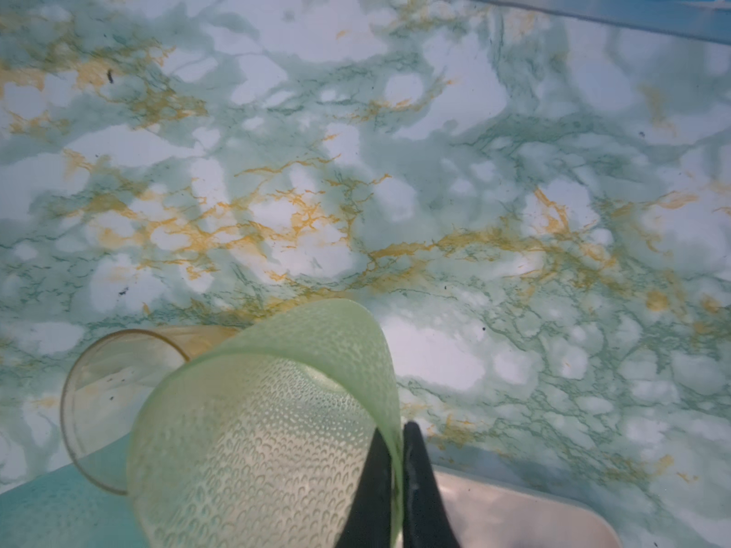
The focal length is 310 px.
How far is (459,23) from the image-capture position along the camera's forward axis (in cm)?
21.6

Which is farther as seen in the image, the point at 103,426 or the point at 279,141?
the point at 279,141

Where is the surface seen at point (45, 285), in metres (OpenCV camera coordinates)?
(-0.243, 0.008, 0.259)

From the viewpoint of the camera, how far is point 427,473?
0.073 m

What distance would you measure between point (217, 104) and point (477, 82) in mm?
195

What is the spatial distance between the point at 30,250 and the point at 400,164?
0.291 metres

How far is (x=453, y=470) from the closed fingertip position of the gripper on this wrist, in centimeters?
14.5

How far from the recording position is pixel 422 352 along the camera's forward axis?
0.217 m

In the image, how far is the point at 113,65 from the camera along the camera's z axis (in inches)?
9.97

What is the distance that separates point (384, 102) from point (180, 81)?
158 millimetres

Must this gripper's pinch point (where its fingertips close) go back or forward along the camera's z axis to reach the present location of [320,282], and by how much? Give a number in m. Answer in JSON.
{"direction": "forward", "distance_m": 0.133}

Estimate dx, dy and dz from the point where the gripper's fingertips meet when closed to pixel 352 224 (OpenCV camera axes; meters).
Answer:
(-0.015, -0.082, 0.130)

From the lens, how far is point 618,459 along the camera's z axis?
0.197 metres

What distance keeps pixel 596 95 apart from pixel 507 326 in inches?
6.55

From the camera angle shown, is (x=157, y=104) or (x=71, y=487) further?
(x=157, y=104)

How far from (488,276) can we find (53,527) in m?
0.263

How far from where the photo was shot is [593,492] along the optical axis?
0.199 m

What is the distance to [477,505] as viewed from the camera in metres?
0.206

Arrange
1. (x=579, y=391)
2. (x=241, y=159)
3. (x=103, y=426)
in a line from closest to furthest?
(x=103, y=426), (x=579, y=391), (x=241, y=159)

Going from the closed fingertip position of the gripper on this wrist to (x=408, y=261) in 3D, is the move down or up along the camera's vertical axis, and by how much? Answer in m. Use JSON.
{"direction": "up", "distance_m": 0.056}

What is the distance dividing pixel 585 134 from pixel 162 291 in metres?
0.326

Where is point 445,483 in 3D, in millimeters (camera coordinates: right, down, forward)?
(56, 134, 210)

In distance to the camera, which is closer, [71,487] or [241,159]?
[71,487]

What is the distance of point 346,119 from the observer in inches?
8.93

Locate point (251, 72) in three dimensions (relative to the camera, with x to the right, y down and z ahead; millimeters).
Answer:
(-86, -144, 238)

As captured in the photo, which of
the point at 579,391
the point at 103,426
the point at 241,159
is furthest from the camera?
the point at 241,159

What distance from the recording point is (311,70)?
0.759 feet
